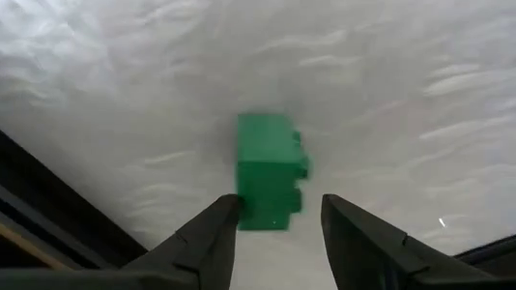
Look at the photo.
Input: Would the green block at (272, 160) make it through a 1 cm-wide passage? Yes or no?
Output: No
Input: What is the longest dimension of the green block at (272, 160)? [cm] Roughly is fine. Answer in a sentence.
Output: In real life, the green block at (272, 160) is about 5 cm long.
Input: What's the camera's distance to the green block at (272, 160)? [cm] Roughly is fine. Answer in a sentence.
Output: As far as I can tell, the green block at (272, 160) is 10 cm from the camera.
